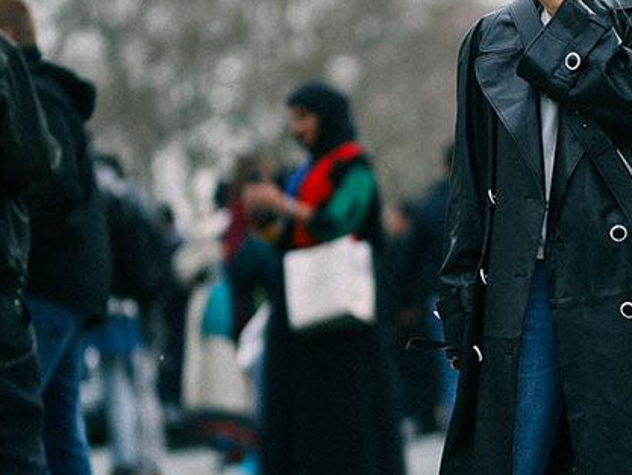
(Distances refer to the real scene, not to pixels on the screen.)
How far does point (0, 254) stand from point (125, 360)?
680 cm

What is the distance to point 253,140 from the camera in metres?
59.0

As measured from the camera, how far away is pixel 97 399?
18.3m

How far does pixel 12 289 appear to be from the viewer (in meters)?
6.43

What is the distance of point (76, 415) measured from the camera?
301 inches

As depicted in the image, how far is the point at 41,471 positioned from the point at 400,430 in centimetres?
392

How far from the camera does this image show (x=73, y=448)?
7554mm

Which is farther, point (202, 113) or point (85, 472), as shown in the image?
point (202, 113)

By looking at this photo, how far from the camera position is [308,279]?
9.98 metres

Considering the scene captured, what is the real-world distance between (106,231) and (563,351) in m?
3.39

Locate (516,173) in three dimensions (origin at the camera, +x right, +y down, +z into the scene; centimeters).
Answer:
(43, -14, 485)

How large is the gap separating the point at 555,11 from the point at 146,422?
922 centimetres

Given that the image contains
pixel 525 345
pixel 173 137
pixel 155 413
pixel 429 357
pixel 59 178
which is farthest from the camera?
pixel 173 137

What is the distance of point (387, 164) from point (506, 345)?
61489 millimetres

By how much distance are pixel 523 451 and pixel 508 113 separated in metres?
0.72

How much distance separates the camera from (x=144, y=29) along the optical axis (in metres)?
51.7

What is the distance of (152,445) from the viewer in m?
13.9

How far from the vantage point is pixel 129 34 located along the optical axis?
169 ft

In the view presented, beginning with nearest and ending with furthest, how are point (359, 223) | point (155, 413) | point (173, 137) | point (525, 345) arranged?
point (525, 345) → point (359, 223) → point (155, 413) → point (173, 137)

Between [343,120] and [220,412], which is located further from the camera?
[220,412]

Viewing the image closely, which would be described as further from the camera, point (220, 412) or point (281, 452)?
point (220, 412)

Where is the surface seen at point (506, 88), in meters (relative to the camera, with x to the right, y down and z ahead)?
(0.41, -0.32, 4.88)

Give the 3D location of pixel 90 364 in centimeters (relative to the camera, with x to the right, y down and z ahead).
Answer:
(-171, 97, 1725)
